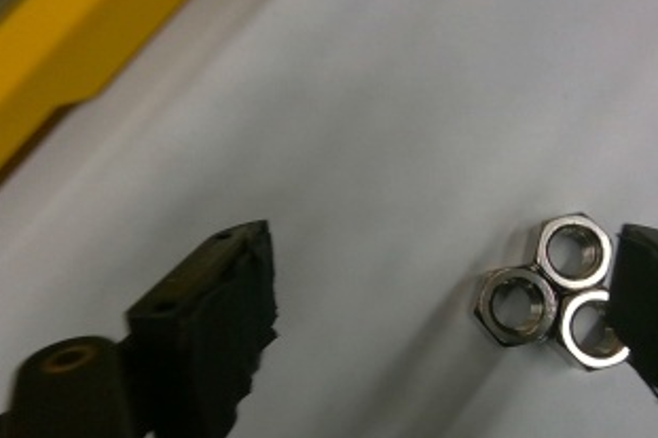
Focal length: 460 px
From this photo, how wide is the steel nut at (513, 335)? (in cm) Just the number.
=> 2.2
